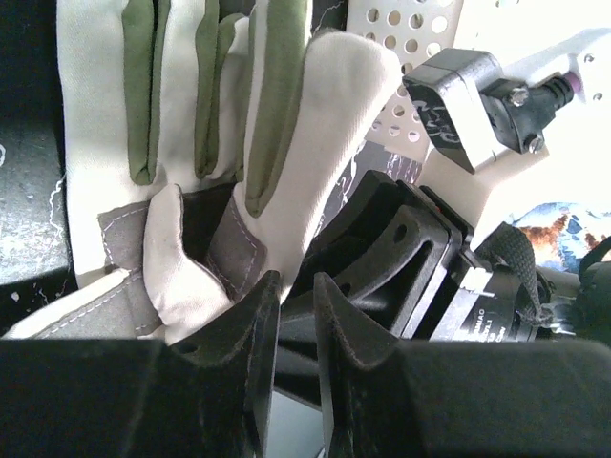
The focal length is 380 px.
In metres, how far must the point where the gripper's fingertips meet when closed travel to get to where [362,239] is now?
0.048

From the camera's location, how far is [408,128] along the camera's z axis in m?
0.277

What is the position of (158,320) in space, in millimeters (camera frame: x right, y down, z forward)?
(-75, 48, 202)

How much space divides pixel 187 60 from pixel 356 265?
12.2 centimetres

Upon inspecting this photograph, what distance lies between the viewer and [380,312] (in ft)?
0.518

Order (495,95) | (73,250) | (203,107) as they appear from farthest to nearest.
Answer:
1. (203,107)
2. (73,250)
3. (495,95)

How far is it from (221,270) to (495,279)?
0.138 m

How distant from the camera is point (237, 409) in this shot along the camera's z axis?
6.1cm

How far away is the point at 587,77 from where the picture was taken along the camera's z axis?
0.141 m

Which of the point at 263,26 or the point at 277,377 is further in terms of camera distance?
the point at 277,377

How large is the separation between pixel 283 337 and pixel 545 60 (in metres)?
0.157

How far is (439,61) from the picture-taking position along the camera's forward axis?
0.152 m

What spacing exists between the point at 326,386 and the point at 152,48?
0.499ft

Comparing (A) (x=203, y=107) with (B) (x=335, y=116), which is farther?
(A) (x=203, y=107)

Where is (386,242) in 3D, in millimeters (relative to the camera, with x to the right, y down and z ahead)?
(35, 4, 151)

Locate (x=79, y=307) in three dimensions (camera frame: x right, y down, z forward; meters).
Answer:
(-0.095, 0.033, 0.161)

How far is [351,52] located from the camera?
130 mm

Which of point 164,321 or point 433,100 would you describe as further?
point 164,321

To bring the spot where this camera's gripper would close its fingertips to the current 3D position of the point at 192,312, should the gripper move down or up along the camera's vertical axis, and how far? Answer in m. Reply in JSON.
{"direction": "down", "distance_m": 0.022}

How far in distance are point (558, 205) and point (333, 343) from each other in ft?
2.570

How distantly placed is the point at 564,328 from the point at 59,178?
0.229 m

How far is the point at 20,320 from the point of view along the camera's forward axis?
153mm

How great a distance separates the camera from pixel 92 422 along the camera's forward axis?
1.18 inches

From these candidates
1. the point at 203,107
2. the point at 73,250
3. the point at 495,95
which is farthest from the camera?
the point at 203,107

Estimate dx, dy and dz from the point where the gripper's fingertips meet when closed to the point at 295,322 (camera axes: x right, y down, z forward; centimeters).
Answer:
(0.0, 2.3, 2.2)

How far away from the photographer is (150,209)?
0.602ft

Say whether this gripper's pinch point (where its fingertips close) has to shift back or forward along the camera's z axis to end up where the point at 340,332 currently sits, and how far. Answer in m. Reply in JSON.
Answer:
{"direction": "back", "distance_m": 0.065}
